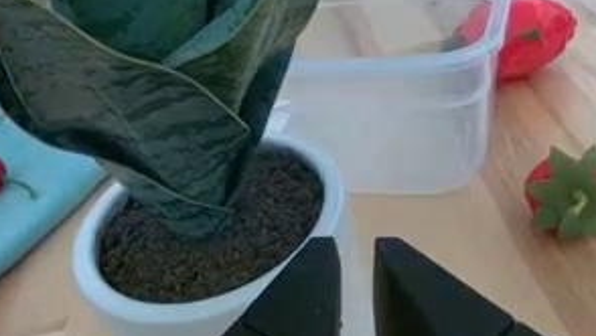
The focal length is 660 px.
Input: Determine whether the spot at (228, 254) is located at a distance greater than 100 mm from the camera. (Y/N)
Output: Y.
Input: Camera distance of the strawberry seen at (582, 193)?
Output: 269 mm.
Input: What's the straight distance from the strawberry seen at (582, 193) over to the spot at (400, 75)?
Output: 89 mm.
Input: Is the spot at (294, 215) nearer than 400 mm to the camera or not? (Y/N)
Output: Y.
